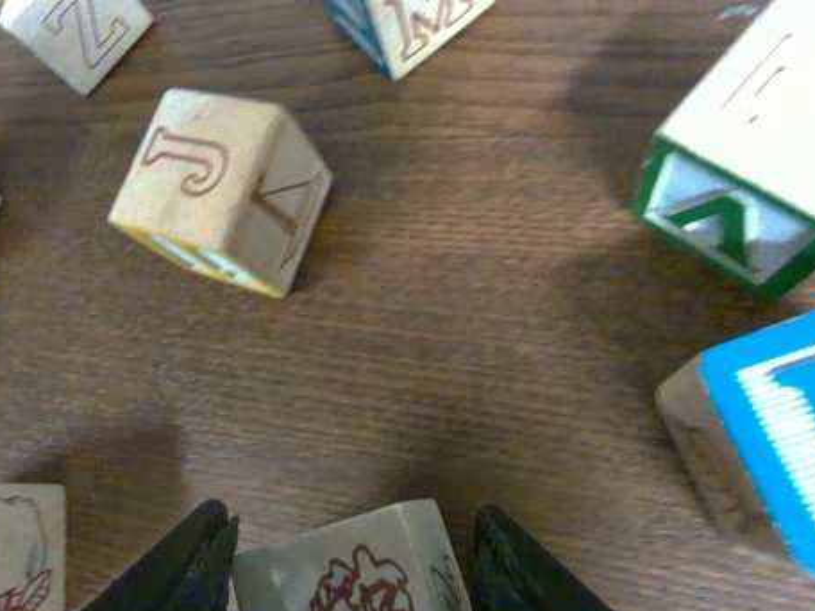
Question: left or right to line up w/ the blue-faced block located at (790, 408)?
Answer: right

